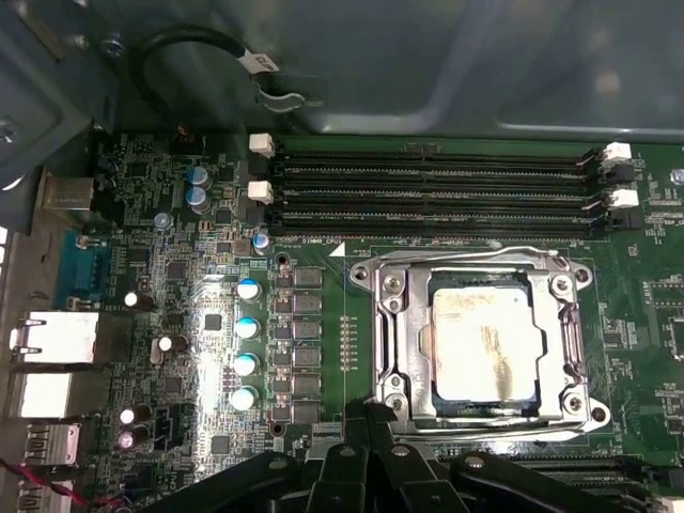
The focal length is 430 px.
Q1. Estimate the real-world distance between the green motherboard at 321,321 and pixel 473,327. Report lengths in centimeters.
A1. ~6.0 cm

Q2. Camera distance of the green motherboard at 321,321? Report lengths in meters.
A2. Roughly 0.171 m.

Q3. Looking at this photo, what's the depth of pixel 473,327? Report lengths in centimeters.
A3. Close to 16.5 cm.

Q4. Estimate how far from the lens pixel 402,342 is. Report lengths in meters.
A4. It's roughly 0.165 m from the lens.

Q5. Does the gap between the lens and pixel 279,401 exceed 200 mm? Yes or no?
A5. no

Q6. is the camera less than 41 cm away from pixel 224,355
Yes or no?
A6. yes

